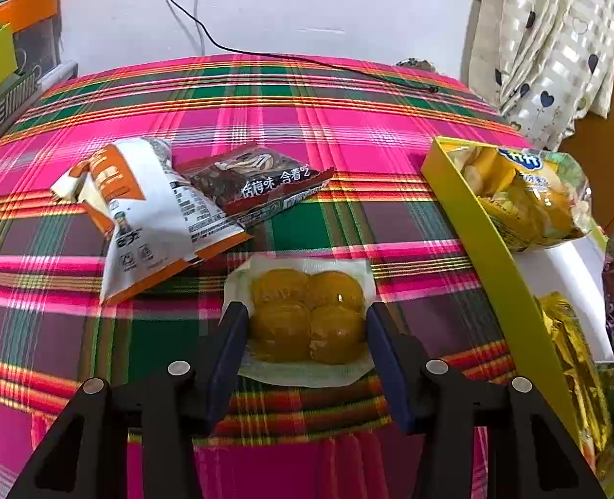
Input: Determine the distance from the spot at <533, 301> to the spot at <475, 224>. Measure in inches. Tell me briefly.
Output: Between the spot at <533, 301> and the spot at <475, 224>, the distance is 2.5 inches.
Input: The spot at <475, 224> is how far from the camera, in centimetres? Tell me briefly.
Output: In this image, the depth of the spot at <475, 224> is roughly 16.6 centimetres.
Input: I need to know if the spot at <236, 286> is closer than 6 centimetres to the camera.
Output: No.
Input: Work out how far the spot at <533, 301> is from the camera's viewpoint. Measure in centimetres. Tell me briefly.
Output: The spot at <533, 301> appears at a camera distance of 11.9 centimetres.
